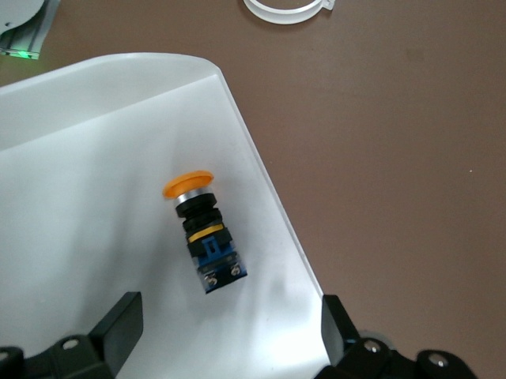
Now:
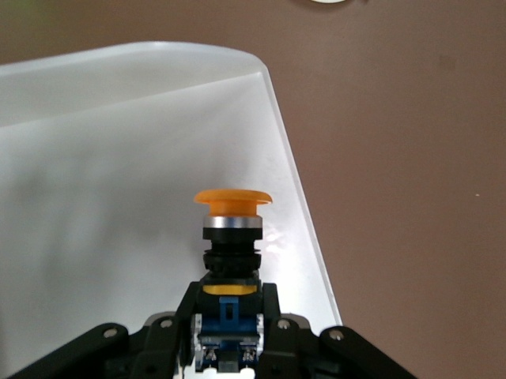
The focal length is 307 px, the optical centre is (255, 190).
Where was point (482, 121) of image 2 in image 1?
[459, 102]
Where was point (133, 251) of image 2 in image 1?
[119, 239]
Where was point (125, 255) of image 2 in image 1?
[112, 243]
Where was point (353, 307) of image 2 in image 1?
[360, 299]
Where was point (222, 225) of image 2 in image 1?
moved
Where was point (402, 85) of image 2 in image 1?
[373, 82]
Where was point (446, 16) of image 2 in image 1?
[404, 16]
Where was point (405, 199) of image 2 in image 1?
[395, 185]
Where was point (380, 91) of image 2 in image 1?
[354, 91]
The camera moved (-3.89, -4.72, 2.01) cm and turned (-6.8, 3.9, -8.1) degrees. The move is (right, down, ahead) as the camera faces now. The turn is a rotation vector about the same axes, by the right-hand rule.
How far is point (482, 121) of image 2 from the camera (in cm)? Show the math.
Match in image 1: (459, 102)
Lens distortion: small
Without the rotation = (459, 102) rotated by (6.8, -3.9, 8.1) degrees = (449, 94)
Parallax in x = 449 - 482 = -33 px
Pixels from centre = 449 - 255 = 194 px
Depth = (focal length · move right - pixels from centre · move ahead) / parallax = (307 · (-3.89) - 194 · 2.01) / (-33) = (-1194.23 - 389.94) / (-33) = -1584.17 / (-33) = 48.0 cm
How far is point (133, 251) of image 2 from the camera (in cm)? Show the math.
Match in image 1: (119, 239)
Lens distortion: small
Without the rotation = (119, 239) rotated by (6.8, -3.9, 8.1) degrees = (91, 182)
Parallax in y = 182 - 251 = -69 px
Pixels from centre = 182 - 190 = -8 px
Depth = (focal length · move down - pixels from centre · move ahead) / parallax = (307 · (-4.72) - (-8) · 2.01) / (-69) = (-1449.04 - (-16.08)) / (-69) = -1432.96 / (-69) = 20.8 cm
